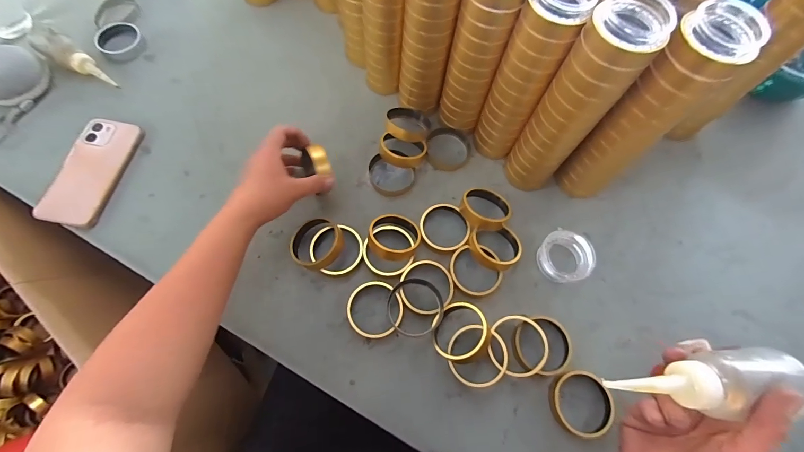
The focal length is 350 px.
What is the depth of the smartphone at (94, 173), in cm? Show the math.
Opposite edges: (122, 122), (59, 223)
Real size across the line of sight ≈ 17.1 cm
Size in the image = √((122 - 59)² + (223 - 122)²) = 119 px
Distance = focal length · real size / size in the image = 350 · 17.1 / 119 = 50.3 cm
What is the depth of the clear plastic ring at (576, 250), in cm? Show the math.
Opposite edges: (536, 256), (596, 256)
Real size across the line of sight ≈ 8.2 cm
Size in the image = 596 - 536 = 60 px
Distance = focal length · real size / size in the image = 350 · 8.2 / 60 = 47.8 cm
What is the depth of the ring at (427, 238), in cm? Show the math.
Opposite edges: (419, 227), (469, 227)
Real size across the line of sight ≈ 7.1 cm
Size in the image = 469 - 419 = 50 px
Distance = focal length · real size / size in the image = 350 · 7.1 / 50 = 49.7 cm
